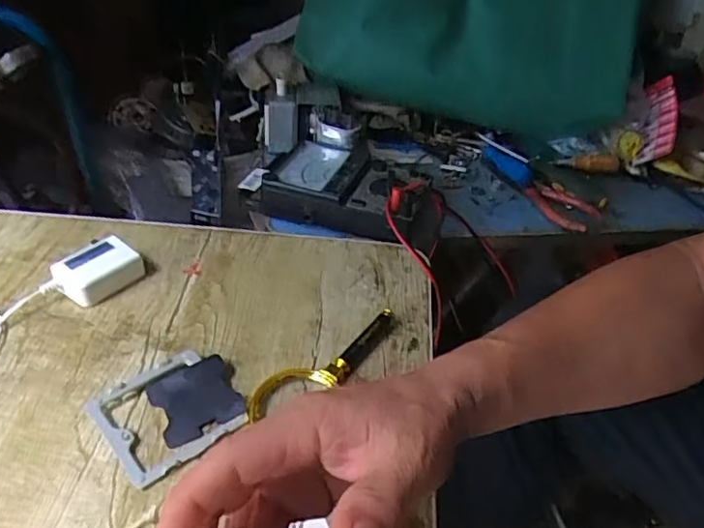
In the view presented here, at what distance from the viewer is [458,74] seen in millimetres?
899

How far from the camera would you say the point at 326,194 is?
595 mm

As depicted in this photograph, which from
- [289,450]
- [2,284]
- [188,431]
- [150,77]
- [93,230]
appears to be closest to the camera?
[289,450]

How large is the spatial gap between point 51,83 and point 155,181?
0.677ft

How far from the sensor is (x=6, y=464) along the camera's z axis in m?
0.39

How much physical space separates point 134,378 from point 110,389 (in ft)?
0.06

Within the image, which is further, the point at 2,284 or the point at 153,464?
the point at 2,284

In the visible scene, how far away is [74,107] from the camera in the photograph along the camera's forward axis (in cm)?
76.1

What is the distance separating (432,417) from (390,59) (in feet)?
2.13

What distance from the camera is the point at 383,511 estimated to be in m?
0.23

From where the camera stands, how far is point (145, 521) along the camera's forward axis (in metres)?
0.36

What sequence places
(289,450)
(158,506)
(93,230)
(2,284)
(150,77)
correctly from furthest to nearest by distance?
(150,77) → (93,230) → (2,284) → (158,506) → (289,450)

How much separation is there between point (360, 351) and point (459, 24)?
0.54m

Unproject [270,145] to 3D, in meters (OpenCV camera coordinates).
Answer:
(-0.104, -0.151, 0.741)

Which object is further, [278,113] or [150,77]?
[150,77]

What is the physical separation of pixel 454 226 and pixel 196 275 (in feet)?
0.90

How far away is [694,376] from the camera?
1.281 ft

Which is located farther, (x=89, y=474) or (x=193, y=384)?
(x=193, y=384)

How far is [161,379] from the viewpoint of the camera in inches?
17.35

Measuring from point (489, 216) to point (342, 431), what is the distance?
0.47 meters

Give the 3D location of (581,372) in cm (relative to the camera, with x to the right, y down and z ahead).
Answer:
(14.3, 6.8, 35.3)

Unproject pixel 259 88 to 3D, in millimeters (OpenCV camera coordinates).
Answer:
(-125, -239, 791)

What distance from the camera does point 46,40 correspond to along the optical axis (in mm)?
699
